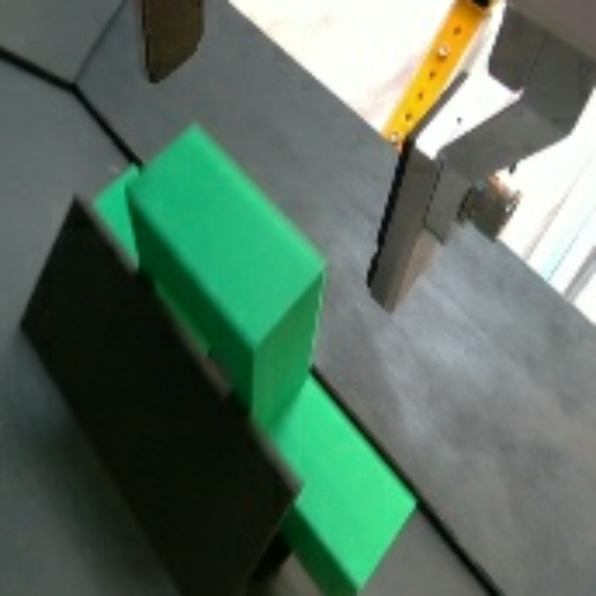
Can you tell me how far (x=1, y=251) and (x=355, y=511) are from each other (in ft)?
0.590

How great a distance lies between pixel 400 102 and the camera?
0.572 m

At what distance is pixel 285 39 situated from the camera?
2.148ft

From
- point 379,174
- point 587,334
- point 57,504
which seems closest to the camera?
point 57,504

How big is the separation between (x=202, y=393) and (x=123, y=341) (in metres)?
0.036

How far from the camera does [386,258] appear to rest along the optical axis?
121 mm

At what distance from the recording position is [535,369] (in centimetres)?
43.7

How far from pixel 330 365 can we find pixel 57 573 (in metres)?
0.282

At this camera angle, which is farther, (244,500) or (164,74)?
(244,500)

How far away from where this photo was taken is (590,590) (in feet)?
1.216

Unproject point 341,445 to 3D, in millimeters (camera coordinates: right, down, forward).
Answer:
(15, 39, 198)

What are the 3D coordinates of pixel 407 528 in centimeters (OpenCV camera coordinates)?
(6.6, 10.5, 34.7)

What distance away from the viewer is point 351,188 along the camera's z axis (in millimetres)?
493

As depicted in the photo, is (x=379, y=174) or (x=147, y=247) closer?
(x=147, y=247)

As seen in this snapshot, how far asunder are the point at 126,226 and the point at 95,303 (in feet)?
0.134

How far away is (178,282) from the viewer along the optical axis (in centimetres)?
17.1

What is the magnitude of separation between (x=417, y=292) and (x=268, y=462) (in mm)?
306

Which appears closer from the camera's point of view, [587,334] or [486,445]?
[486,445]

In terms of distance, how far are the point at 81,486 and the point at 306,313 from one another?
3.47 inches

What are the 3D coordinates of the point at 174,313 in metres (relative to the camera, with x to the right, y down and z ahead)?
(-0.044, 0.004, 0.190)

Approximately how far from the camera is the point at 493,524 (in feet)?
1.248

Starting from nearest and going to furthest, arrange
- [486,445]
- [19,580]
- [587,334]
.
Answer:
1. [19,580]
2. [486,445]
3. [587,334]

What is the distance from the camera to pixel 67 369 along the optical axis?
201mm
